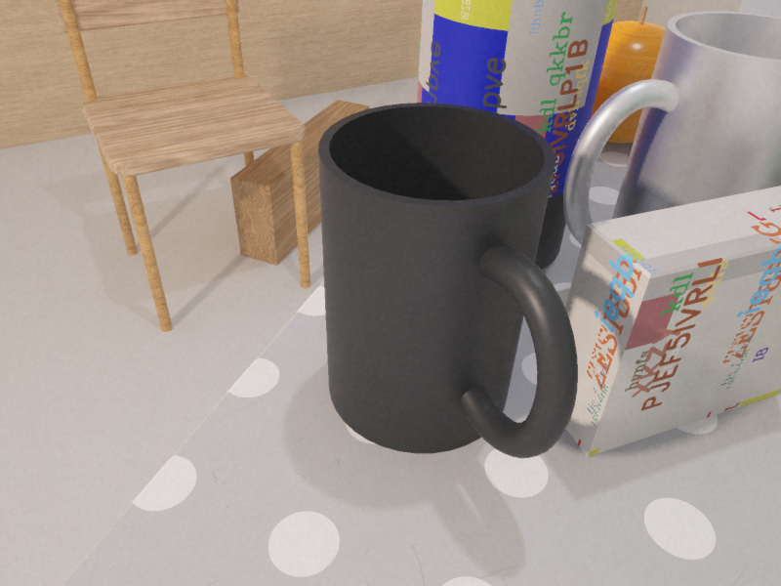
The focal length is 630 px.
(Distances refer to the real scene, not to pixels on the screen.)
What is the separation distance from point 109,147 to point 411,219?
1.373m

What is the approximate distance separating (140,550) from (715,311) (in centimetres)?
18.2

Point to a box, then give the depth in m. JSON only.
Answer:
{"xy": [676, 316], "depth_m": 0.182}

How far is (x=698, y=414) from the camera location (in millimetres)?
223

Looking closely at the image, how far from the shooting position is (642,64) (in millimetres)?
363

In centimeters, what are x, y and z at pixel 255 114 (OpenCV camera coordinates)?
(-32.4, -42.7, 151.7)

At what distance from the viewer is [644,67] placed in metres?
0.363

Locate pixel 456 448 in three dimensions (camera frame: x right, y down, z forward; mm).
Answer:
(22, 53, 214)

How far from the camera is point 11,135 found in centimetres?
234.0

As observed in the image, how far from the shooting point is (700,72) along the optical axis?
0.224 metres

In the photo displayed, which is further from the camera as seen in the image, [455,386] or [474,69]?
[474,69]

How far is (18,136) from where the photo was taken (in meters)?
2.353

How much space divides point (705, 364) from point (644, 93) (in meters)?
0.099

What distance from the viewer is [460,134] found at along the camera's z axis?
0.208 m

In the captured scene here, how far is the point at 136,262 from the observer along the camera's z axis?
1.811 metres

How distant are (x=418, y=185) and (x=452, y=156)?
16mm

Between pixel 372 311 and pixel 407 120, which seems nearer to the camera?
pixel 372 311

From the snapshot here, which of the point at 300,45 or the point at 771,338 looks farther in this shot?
the point at 300,45
